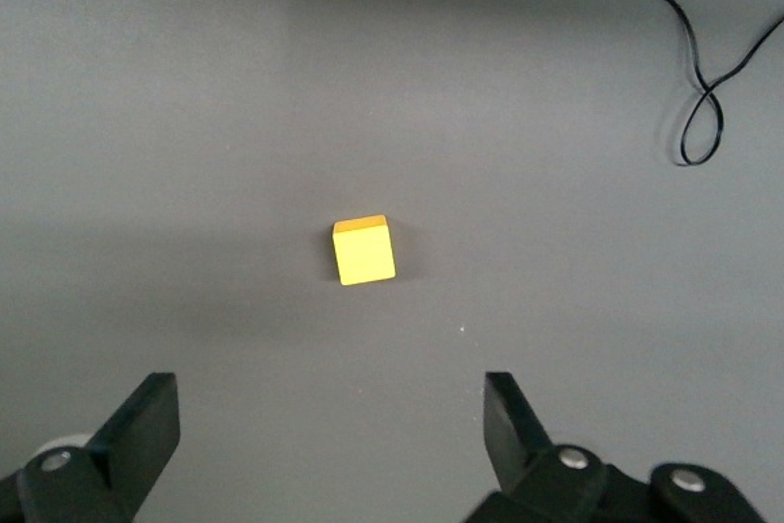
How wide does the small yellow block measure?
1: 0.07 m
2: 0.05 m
2

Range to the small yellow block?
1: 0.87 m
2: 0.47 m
2

